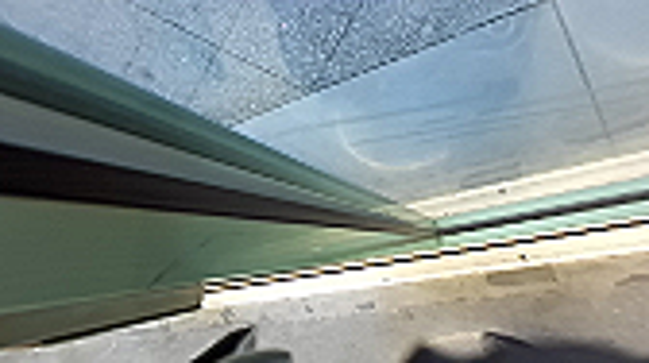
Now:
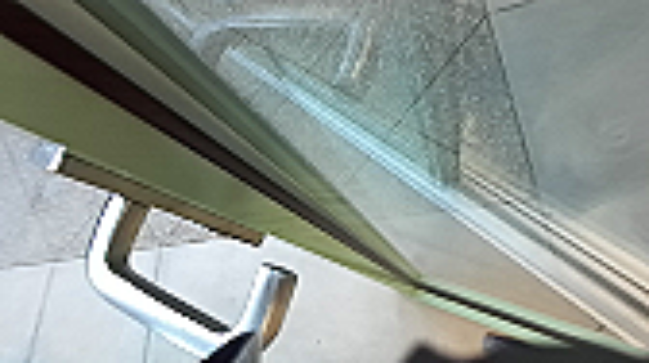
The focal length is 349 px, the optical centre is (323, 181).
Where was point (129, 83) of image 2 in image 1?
moved
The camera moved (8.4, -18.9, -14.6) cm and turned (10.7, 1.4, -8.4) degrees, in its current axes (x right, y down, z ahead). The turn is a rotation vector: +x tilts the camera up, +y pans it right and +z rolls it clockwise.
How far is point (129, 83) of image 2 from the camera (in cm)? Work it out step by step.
Match in image 1: it moved, so can't triangulate
Depth by eye ≈ 12.1 cm
